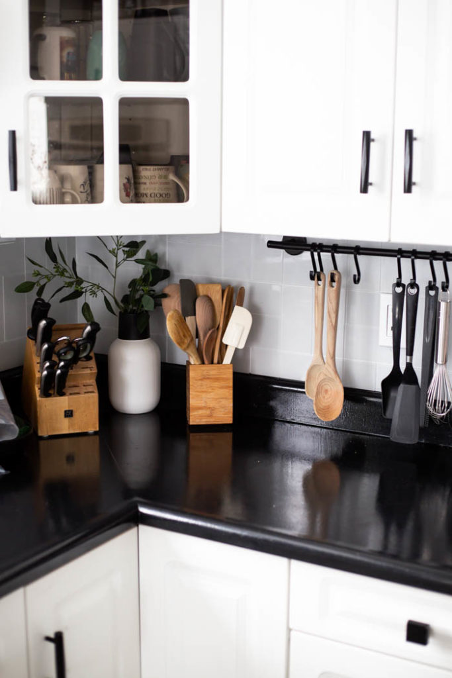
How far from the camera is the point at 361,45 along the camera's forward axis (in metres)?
1.43

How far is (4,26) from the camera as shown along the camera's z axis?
1.50 m

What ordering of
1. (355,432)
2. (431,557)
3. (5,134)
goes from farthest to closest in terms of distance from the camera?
(355,432), (5,134), (431,557)

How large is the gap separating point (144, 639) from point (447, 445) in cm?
77

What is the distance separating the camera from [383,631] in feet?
4.32

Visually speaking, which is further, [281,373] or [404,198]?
[281,373]

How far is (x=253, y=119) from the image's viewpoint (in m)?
1.56

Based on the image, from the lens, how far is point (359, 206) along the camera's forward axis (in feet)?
4.85

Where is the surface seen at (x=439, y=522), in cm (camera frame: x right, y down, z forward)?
(38, 33, 140)

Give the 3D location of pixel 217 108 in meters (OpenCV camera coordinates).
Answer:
(-0.02, -0.46, 1.59)

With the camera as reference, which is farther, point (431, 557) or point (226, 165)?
point (226, 165)

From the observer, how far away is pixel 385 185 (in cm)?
145

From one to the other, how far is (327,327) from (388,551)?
66cm

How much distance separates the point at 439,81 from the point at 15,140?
2.60 ft

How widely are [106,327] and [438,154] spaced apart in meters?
1.11

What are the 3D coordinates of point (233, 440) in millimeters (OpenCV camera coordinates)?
(17, 236, 1825)

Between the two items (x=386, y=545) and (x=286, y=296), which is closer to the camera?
(x=386, y=545)

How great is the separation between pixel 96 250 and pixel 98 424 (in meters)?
0.52

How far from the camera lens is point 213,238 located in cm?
202

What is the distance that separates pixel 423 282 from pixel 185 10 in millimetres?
774

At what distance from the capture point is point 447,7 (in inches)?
53.3

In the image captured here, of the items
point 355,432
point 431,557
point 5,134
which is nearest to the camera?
point 431,557

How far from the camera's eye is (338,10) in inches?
56.6
